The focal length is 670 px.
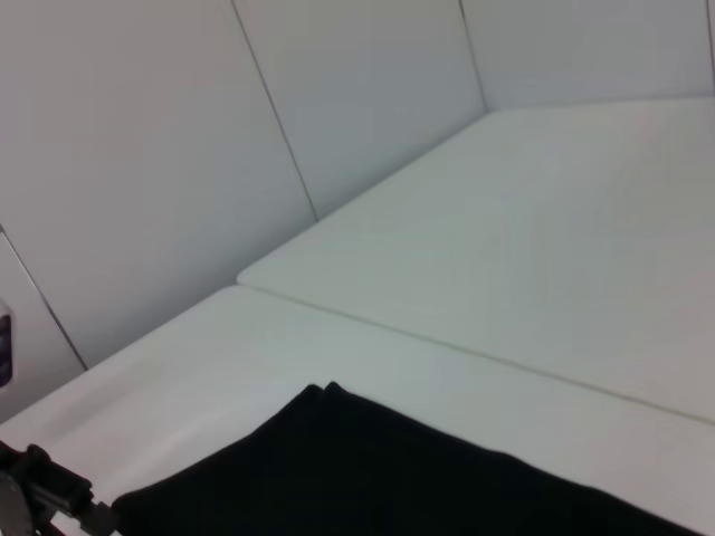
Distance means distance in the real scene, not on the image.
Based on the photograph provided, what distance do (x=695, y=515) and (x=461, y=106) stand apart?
0.906 meters

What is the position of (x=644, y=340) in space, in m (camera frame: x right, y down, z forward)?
(0.214, 0.054, 0.522)

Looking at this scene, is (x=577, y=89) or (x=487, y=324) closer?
(x=487, y=324)

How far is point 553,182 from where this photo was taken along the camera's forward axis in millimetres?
848

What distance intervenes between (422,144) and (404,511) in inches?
31.43

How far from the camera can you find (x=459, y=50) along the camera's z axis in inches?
45.22

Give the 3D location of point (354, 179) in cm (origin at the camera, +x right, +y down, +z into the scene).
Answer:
(-1.5, -14.5, 107.8)

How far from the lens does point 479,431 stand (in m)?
0.491

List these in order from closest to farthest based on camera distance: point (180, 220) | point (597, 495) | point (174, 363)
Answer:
point (597, 495), point (174, 363), point (180, 220)

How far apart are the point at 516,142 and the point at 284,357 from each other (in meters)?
0.546

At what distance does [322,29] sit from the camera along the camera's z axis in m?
0.993

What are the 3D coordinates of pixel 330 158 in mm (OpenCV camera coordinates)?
(-53, -173, 1043)

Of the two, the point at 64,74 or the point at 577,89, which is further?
the point at 577,89

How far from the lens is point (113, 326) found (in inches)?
34.96

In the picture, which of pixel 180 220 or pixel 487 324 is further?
pixel 180 220

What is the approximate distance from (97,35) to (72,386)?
41.7 cm

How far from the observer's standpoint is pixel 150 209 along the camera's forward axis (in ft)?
2.924

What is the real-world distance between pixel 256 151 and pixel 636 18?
0.557 meters

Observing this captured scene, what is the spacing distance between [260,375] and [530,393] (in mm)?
275

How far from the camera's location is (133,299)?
89.9cm

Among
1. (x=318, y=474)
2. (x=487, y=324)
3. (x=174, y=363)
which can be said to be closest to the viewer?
(x=318, y=474)

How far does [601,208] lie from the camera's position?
74.2 centimetres

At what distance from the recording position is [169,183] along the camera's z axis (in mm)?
901
